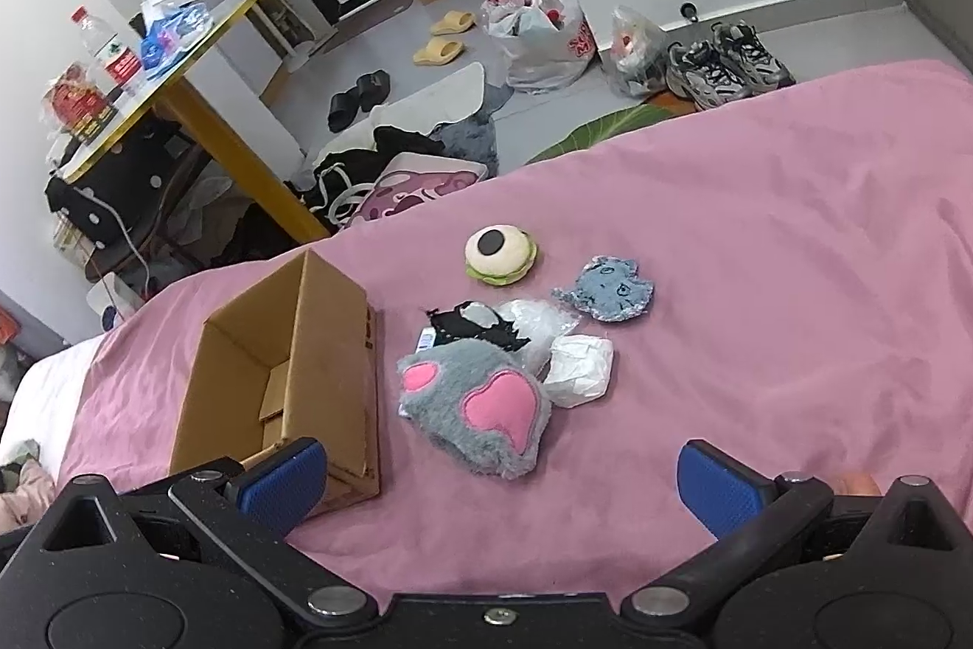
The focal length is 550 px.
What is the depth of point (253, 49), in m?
2.416
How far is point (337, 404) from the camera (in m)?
0.368
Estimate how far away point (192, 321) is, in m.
0.659
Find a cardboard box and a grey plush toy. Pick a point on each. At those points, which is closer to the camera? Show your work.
Cardboard box: pixel (253, 370), depth ≈ 50.4 cm
Grey plush toy: pixel (466, 390), depth ≈ 30.7 cm
Depths: 30.7 < 50.4
Closer to the camera: grey plush toy
